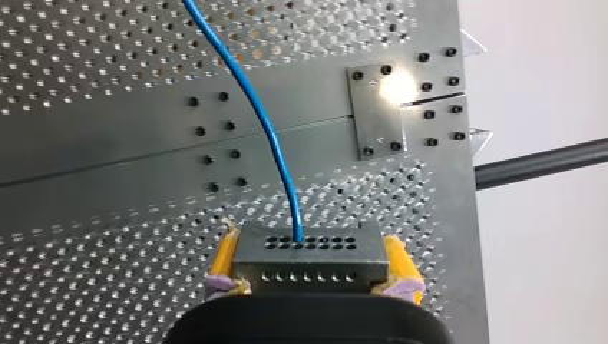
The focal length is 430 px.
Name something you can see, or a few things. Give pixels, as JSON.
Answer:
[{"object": "thin blue cable", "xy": [268, 136]}]

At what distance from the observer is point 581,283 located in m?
0.556

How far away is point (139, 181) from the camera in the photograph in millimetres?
449

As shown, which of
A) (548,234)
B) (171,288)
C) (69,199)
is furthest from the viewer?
(548,234)

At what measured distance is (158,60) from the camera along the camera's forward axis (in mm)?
427

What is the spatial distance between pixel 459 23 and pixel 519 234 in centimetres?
26.3

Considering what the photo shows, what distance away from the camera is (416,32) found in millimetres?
447

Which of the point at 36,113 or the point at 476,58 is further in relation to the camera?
the point at 476,58

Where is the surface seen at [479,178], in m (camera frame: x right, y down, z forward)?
(0.209, -0.007, 0.521)

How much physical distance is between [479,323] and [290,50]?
1.272ft

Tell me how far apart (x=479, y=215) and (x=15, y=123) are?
0.514m

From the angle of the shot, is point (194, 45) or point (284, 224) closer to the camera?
point (194, 45)

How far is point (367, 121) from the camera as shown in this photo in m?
0.456

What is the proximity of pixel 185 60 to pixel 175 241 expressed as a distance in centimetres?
18.9

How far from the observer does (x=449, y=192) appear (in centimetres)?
48.6

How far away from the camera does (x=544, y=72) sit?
494 mm

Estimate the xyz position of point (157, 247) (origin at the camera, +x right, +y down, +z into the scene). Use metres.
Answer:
(-0.160, 0.068, 0.465)

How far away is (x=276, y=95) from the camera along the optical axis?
0.445 metres
